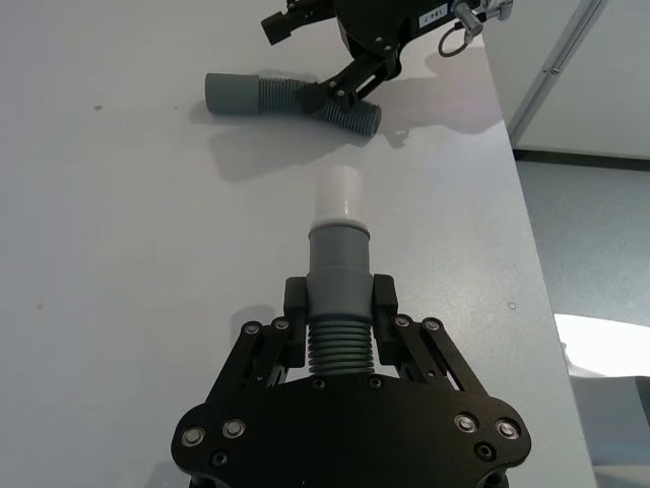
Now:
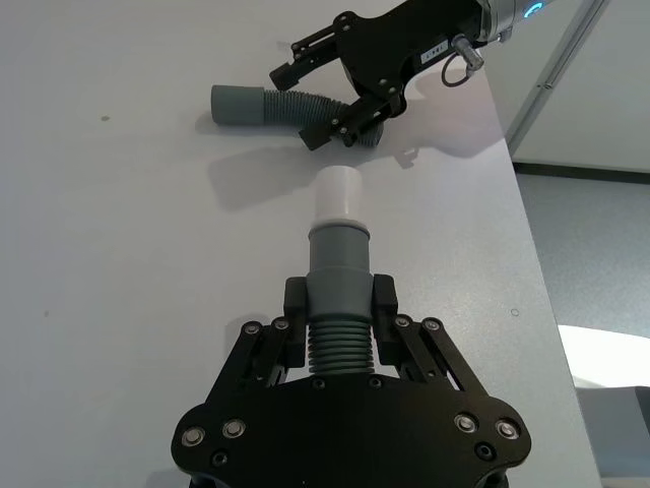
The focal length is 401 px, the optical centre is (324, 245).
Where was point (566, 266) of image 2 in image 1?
[569, 255]
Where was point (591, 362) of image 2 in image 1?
[592, 351]
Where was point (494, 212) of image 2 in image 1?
[493, 204]
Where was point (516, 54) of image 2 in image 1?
[521, 38]
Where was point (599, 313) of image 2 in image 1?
[601, 302]
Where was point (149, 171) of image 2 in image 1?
[142, 162]
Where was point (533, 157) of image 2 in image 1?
[537, 144]
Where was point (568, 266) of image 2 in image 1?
[571, 255]
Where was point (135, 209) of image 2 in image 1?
[127, 202]
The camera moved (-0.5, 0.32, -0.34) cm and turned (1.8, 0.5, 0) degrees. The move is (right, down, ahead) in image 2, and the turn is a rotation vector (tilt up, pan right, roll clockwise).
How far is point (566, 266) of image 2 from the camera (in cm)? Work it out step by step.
Match in image 1: (569, 255)
Lens distortion: small
With the camera's turn undone = (569, 255) rotated by (-1.8, -0.5, 0) degrees = (565, 268)
Disparity in y = 268 - 266 = 2 px, too small to triangulate
Depth by eye: about 108.5 cm
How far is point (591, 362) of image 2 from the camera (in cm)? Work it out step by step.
Match in image 1: (592, 351)
Lens distortion: small
With the camera's turn undone = (592, 351) rotated by (-1.8, -0.5, 0) degrees = (589, 364)
Disparity in x = 589 - 591 = -2 px, too small to triangulate
Depth by eye: about 71.8 cm
